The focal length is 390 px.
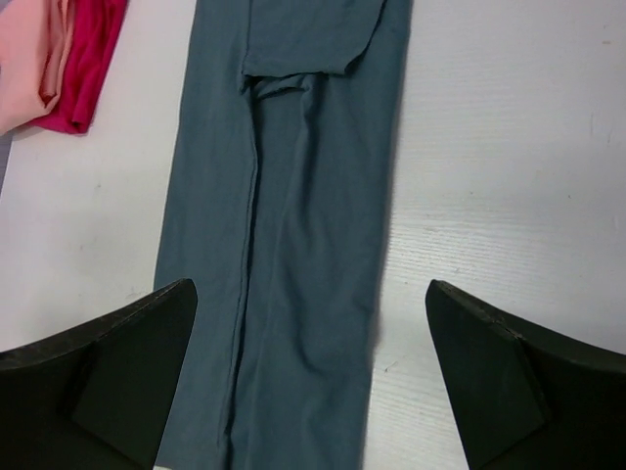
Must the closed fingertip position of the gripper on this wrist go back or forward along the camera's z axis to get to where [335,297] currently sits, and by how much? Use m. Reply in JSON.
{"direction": "forward", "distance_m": 0.159}

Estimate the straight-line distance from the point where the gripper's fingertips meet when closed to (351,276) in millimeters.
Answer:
159

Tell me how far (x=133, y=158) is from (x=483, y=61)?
40.0 centimetres

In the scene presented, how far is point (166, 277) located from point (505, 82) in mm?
354

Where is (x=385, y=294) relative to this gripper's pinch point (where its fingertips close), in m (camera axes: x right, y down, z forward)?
(0.058, 0.026, 0.146)

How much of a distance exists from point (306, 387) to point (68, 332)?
240mm

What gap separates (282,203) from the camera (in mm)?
352

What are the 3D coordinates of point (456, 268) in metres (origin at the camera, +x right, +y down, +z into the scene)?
(0.104, 0.025, 0.273)

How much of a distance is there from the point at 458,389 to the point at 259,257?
0.849 ft

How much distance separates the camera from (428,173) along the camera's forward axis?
0.958ft

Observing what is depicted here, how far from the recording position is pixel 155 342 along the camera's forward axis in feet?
0.366

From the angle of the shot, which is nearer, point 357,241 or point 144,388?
point 144,388

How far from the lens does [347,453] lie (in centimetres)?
28.5

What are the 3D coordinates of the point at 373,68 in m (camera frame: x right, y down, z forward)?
(0.053, -0.138, 0.322)

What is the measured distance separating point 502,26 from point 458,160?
0.103 metres

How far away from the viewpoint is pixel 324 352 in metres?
0.302

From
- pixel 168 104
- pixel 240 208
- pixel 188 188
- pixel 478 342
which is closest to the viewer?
pixel 478 342

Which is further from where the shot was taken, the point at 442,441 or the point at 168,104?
the point at 168,104

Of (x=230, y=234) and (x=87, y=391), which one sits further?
(x=230, y=234)

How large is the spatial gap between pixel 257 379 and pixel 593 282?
25.4 centimetres

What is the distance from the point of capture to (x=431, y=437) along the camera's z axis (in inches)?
10.42

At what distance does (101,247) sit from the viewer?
48.6 centimetres

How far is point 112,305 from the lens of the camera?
45.8 centimetres

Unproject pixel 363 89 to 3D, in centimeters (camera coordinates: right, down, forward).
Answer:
(4.5, -12.1, 32.2)

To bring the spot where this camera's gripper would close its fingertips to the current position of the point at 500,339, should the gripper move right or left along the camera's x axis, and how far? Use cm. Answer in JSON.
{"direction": "right", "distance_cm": 4.4}

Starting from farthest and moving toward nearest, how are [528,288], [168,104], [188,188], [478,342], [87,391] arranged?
1. [168,104]
2. [188,188]
3. [528,288]
4. [478,342]
5. [87,391]

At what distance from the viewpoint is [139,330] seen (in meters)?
0.102
